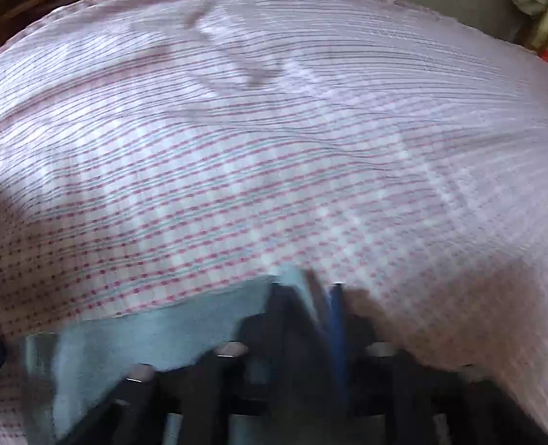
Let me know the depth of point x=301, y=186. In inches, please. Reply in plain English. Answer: In camera coordinates, point x=301, y=186 has a depth of 6.3 in.
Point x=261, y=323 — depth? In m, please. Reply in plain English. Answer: From the viewpoint of this photo, point x=261, y=323 is 0.092 m away.
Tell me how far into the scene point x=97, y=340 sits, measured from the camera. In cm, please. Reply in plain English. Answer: Along the camera's viewing axis, point x=97, y=340 is 10.5 cm out.
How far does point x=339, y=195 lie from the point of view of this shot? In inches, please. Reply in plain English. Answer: From the lens, point x=339, y=195 is about 6.3 in away.
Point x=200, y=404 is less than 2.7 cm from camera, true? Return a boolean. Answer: False
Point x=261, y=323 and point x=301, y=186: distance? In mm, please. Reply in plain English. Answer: Point x=261, y=323 and point x=301, y=186 are 88 mm apart.
